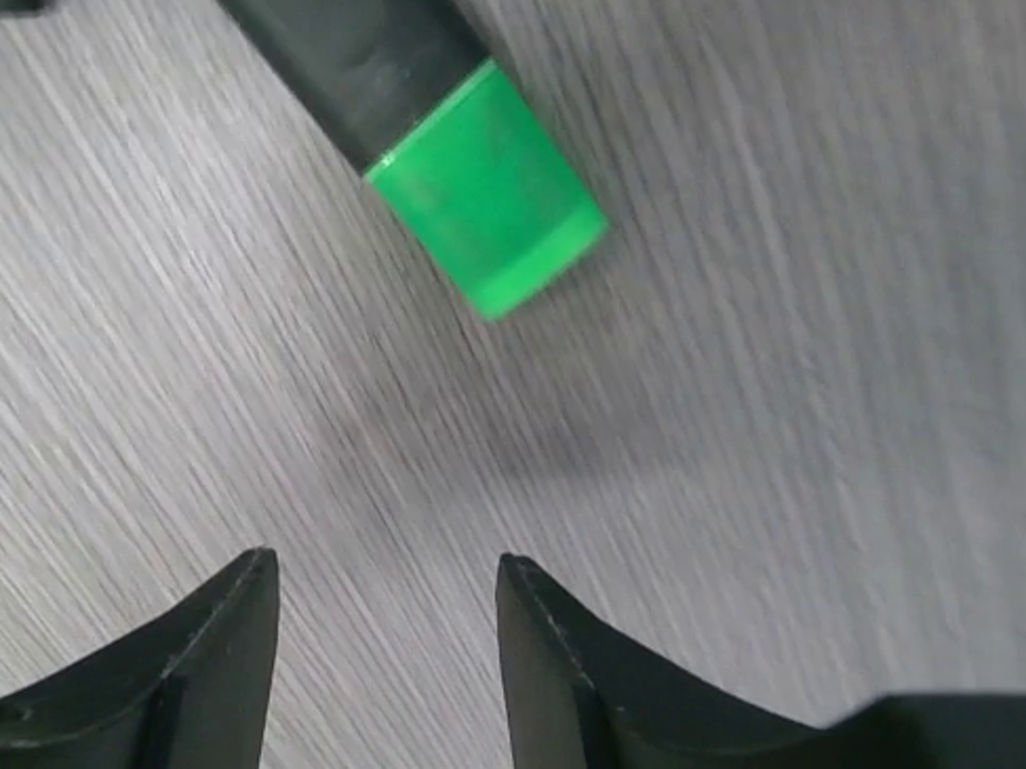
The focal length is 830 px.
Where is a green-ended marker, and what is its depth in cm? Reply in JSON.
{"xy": [371, 47], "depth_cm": 12.0}
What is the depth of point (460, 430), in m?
0.17
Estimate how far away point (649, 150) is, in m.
0.14
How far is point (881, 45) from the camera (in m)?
0.13
